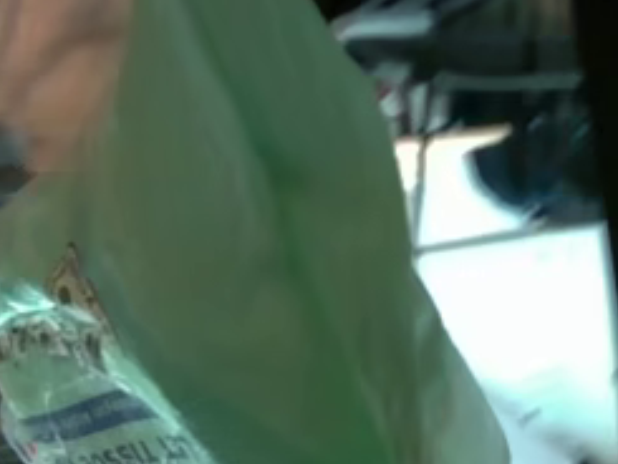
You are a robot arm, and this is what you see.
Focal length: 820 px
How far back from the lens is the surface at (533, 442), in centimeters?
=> 51.2 centimeters
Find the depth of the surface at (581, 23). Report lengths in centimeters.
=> 22.9 centimeters
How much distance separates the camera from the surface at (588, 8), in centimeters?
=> 22.7 centimeters
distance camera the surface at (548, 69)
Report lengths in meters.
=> 0.352 meters
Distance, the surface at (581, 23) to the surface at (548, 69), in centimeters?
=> 12.7 centimeters
